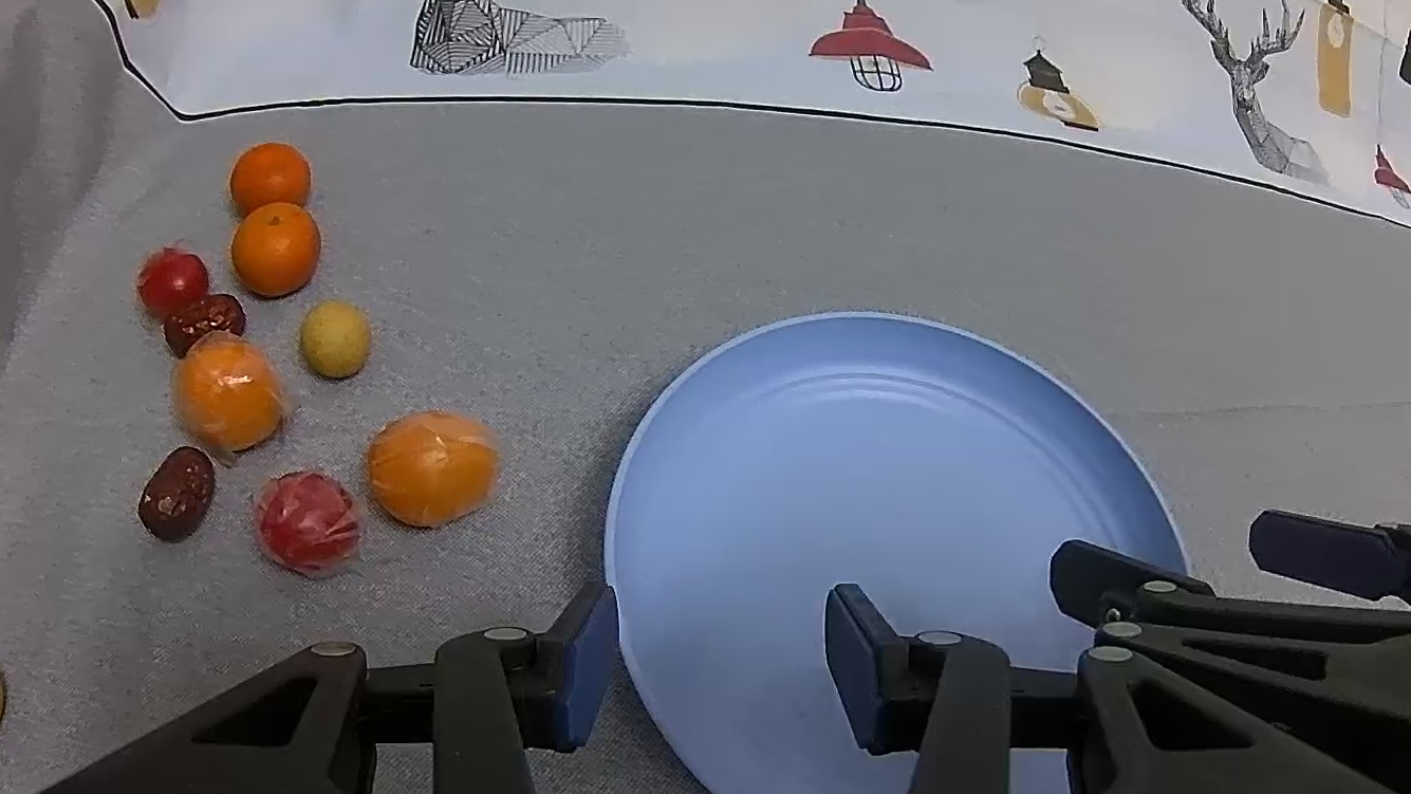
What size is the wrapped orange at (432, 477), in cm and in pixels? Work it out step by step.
Real size ≈ 3.5 cm
Edges: (432, 411), (432, 529)
Size in the image = 529 - 411 = 118 px
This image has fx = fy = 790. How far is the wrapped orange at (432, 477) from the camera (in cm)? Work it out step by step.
Depth = focal length * real size / size in the image = 790 * 3.5 / 118 = 23.4 cm
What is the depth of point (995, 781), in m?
0.068
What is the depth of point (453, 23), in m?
0.397
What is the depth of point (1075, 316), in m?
0.348
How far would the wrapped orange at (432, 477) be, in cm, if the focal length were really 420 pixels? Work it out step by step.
Depth = focal length * real size / size in the image = 420 * 3.5 / 118 = 12.5 cm
